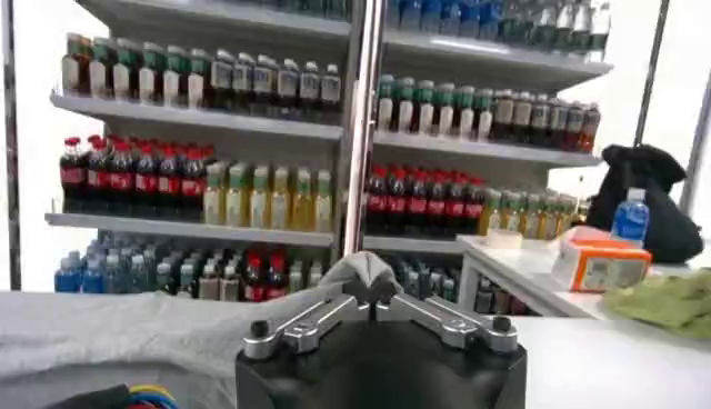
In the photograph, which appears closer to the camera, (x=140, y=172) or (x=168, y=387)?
(x=168, y=387)

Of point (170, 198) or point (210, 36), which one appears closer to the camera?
point (170, 198)

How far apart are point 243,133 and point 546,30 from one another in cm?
119.9

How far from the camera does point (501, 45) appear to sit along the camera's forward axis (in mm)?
1309

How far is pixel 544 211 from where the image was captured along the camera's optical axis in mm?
1360

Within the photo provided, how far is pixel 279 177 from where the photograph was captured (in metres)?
1.217

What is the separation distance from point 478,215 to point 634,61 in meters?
1.319

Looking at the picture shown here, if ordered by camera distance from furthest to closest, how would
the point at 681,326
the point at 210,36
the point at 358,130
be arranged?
1. the point at 210,36
2. the point at 358,130
3. the point at 681,326

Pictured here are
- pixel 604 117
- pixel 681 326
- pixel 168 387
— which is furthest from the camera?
pixel 604 117

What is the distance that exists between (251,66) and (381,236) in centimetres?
70.0

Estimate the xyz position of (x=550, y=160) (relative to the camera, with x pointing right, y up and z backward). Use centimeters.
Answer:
(69.2, 18.3, -132.7)

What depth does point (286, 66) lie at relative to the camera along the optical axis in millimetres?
1206

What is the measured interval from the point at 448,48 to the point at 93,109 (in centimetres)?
115.1

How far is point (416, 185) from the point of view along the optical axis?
128.9 centimetres

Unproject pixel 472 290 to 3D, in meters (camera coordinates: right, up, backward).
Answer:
(0.347, -0.244, -1.129)

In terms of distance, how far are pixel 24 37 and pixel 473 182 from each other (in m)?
1.976

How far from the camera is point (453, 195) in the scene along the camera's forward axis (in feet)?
4.271

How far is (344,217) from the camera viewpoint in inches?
45.23

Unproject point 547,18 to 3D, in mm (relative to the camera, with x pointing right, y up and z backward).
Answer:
(674, 693, -1310)

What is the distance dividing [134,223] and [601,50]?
5.698 ft

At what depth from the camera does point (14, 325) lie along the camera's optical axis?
1.249ft

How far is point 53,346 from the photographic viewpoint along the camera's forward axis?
1.152 feet

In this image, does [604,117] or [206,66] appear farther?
[604,117]
